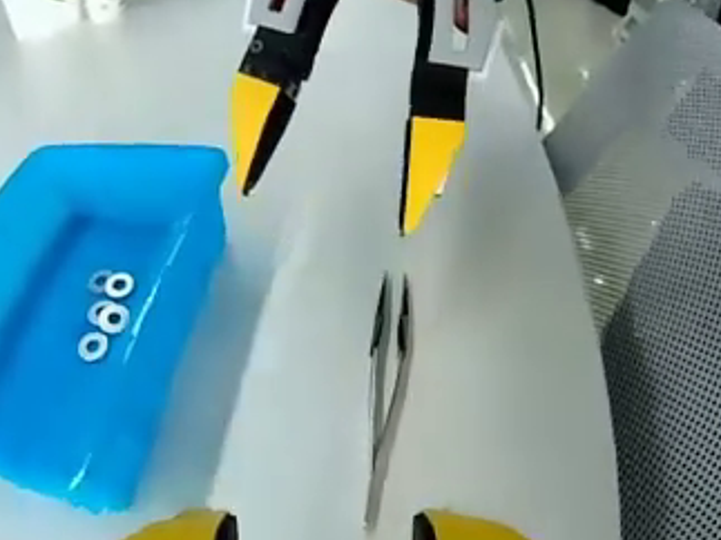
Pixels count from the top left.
| nearer item, point (257, 496) vs the metal tweezers at (385, 391) | point (257, 496) |
| which nearer the container at (25, 349) or point (516, 197) | the container at (25, 349) |
| distance camera to point (393, 197) | 28.0 cm |
| camera depth of point (398, 340) | 21.3 cm |
| camera range to point (260, 393) | 18.9 cm |
| proximity winner point (467, 447) vs point (103, 445) | point (103, 445) |
